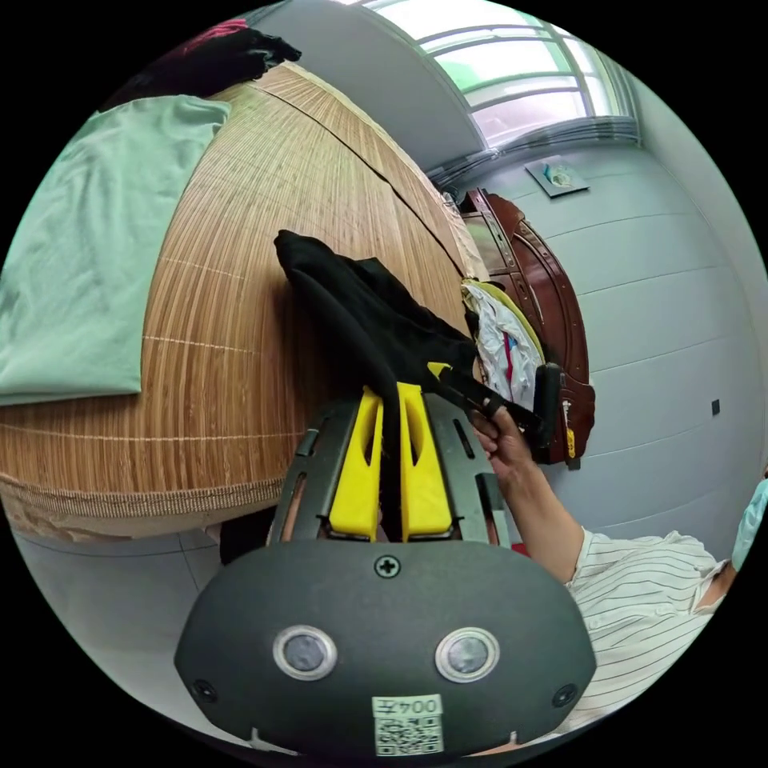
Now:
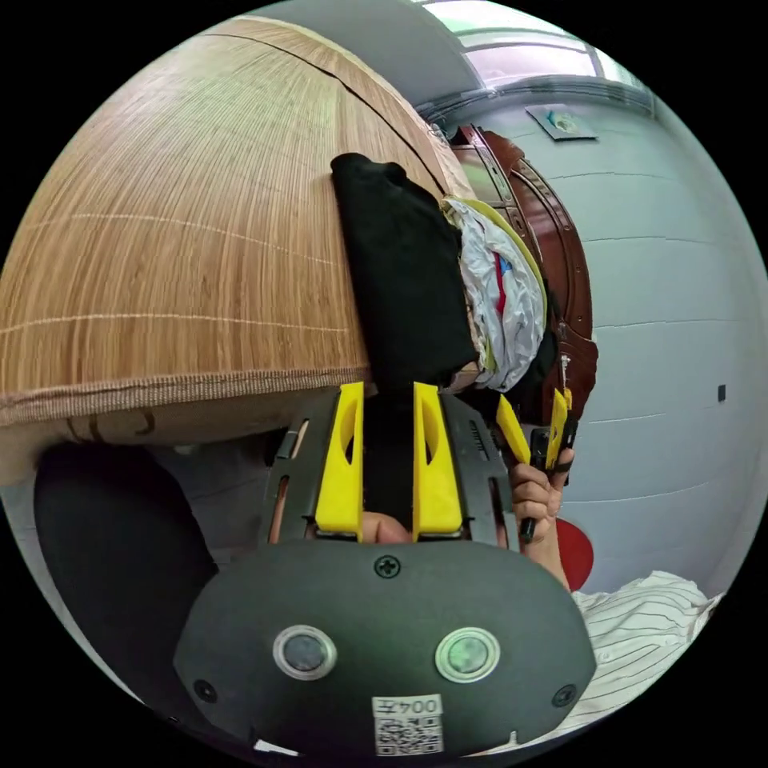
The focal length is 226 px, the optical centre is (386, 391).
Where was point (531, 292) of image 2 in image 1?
[532, 359]
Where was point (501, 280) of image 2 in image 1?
[509, 354]
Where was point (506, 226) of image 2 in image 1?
[512, 304]
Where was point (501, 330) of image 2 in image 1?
[510, 392]
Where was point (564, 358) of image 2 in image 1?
[565, 403]
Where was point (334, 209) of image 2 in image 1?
hidden
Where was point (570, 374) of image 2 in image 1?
[571, 416]
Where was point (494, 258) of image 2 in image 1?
[504, 336]
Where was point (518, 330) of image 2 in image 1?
[523, 391]
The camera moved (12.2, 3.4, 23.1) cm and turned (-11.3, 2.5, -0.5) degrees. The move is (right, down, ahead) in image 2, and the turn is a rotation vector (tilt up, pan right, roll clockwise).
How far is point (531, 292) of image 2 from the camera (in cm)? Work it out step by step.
Match in image 1: (532, 359)
Lens distortion: too large to triangulate
Estimated depth ≈ 65.4 cm
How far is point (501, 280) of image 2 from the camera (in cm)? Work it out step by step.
Match in image 1: (509, 354)
Lens distortion: too large to triangulate
Estimated depth ≈ 63.8 cm
